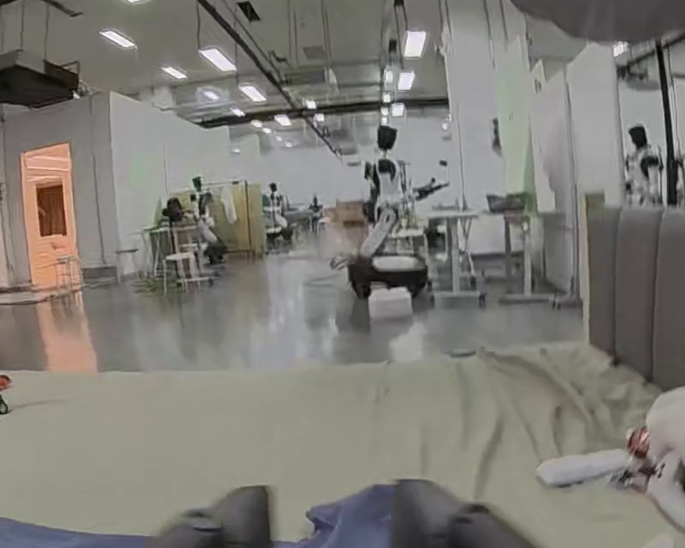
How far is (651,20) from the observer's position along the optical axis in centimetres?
95.3

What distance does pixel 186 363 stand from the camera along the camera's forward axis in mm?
2918

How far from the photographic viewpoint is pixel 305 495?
0.642m

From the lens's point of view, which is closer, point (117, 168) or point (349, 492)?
point (349, 492)

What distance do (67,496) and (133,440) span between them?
0.691 feet

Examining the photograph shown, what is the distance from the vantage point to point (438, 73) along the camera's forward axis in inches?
291.10

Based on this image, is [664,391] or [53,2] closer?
[664,391]

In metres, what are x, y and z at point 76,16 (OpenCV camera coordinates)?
(-4.446, -4.337, 6.637)

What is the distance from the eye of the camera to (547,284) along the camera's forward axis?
4.150 meters

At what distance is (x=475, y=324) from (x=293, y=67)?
651.1cm

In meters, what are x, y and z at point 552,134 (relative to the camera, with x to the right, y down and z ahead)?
(1.726, -1.145, 3.654)

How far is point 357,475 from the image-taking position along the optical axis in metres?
0.686

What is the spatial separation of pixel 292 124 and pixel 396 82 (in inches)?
73.70

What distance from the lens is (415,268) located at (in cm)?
420.2

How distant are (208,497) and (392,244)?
14.338 ft

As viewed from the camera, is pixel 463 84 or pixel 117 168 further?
pixel 117 168

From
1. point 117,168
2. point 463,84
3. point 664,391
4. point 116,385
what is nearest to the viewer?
point 664,391

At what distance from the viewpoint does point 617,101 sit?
2.328m

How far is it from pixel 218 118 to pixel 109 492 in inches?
327.50

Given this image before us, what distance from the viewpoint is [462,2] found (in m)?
5.803

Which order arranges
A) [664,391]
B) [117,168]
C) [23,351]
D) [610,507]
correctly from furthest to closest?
[117,168] → [23,351] → [664,391] → [610,507]

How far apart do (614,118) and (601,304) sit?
73.74 inches

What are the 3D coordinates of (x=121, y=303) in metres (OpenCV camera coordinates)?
(-2.520, 0.329, 5.184)
